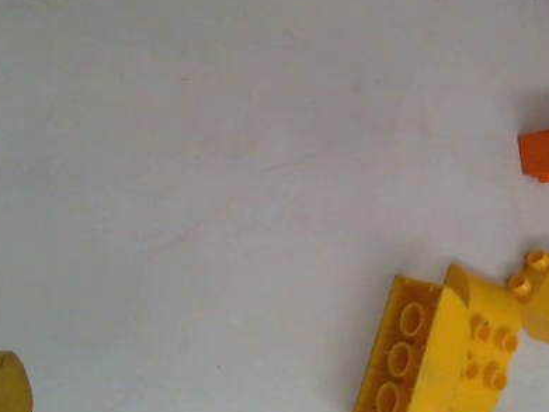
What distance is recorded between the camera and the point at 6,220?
17.6 cm

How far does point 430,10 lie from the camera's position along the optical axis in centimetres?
23.7

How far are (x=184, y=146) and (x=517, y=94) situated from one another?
164 millimetres

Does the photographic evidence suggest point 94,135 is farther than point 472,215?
No

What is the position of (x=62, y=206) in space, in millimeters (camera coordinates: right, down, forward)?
(-69, 0, 182)

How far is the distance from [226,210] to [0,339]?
83 mm

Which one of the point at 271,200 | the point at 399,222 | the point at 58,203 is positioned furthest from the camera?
the point at 399,222

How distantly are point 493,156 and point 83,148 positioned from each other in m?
0.18

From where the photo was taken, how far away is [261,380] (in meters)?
0.21

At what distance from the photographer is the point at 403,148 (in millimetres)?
233

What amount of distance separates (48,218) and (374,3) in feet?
0.50

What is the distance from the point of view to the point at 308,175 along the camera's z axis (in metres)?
0.22

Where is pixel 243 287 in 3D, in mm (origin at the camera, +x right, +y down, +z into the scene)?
(-11, 30, 207)

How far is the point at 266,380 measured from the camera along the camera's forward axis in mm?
212

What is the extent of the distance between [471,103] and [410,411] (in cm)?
13.5

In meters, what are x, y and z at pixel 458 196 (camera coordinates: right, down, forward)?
(0.083, -0.005, 0.245)

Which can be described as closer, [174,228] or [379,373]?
[174,228]

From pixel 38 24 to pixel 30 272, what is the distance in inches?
3.13

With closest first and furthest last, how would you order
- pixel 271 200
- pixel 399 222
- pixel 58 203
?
pixel 58 203 < pixel 271 200 < pixel 399 222

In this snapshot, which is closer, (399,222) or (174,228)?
(174,228)

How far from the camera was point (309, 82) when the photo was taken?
0.706ft

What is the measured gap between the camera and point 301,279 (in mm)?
216

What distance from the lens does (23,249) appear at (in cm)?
17.8
